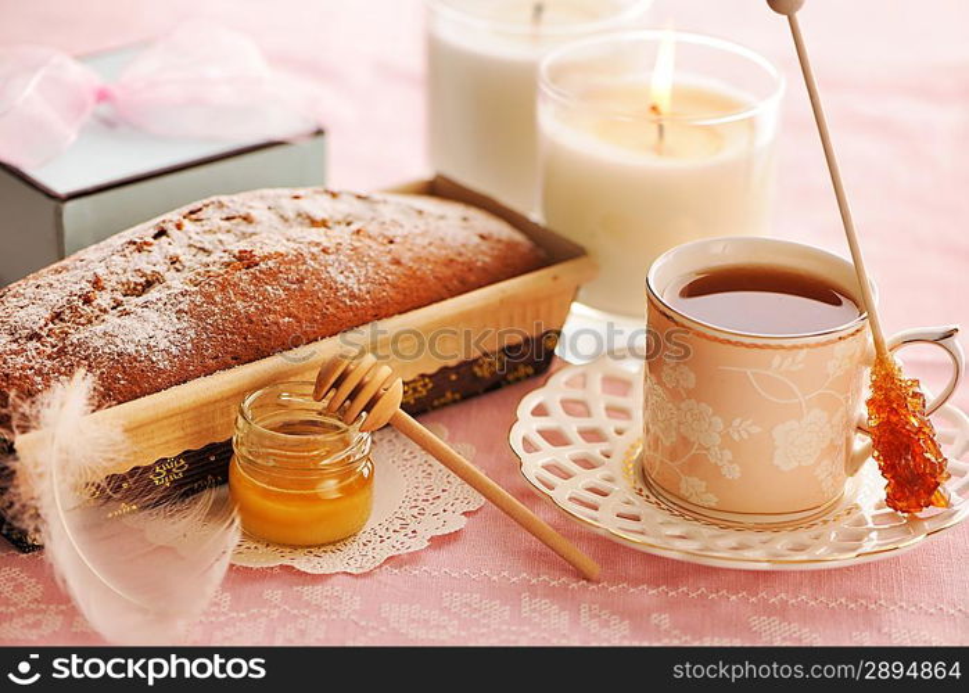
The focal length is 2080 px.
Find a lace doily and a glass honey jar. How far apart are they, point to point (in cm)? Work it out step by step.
Lace doily: pixel (393, 517), depth ≈ 68.2 cm
Glass honey jar: pixel (298, 469), depth ≈ 65.5 cm
Gap across the image ≈ 3.3 cm
Depth gap = 68.2 - 65.5 = 2.7 cm
Total distance = sqrt(gap across the image^2 + depth gap^2) = sqrt(3.3^2 + 2.7^2) = 4.3 cm
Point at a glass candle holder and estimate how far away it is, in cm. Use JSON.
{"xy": [655, 150], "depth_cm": 77.1}
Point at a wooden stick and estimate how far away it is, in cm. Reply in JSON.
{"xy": [386, 408], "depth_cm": 66.3}
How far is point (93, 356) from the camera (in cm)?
66.4
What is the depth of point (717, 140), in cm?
76.8
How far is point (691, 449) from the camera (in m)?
0.665
